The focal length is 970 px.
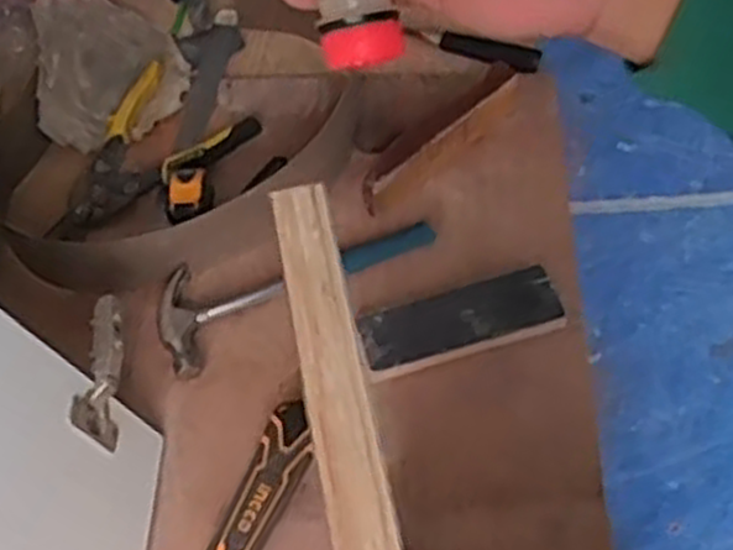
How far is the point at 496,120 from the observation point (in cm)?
92.2

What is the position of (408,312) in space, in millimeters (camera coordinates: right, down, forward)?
(36, 31, 832)

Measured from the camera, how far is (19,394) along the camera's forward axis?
73.1cm

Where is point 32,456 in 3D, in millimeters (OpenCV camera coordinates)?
(-248, 135, 733)

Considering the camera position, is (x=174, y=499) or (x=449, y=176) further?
(x=449, y=176)

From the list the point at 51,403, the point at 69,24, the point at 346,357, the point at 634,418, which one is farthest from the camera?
the point at 634,418

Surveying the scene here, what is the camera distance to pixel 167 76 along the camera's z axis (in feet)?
3.308

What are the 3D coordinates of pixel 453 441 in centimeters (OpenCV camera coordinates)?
(7.1, 13.7, 80.4)

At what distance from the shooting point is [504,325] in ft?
2.703

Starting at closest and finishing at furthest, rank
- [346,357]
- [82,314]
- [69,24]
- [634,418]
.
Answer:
[346,357], [82,314], [69,24], [634,418]

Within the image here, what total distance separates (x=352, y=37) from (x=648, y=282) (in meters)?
1.274

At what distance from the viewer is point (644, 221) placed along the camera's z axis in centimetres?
156.0

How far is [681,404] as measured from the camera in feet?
4.715

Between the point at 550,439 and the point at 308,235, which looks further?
the point at 550,439

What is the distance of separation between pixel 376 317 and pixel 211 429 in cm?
16.5

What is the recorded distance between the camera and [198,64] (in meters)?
1.025

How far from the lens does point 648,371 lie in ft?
4.778

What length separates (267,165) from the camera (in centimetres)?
93.7

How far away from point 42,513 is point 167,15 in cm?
57.8

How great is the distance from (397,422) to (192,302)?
217 mm

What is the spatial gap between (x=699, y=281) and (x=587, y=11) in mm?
1278

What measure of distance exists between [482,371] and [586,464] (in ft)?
0.376

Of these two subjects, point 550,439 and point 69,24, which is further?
point 69,24
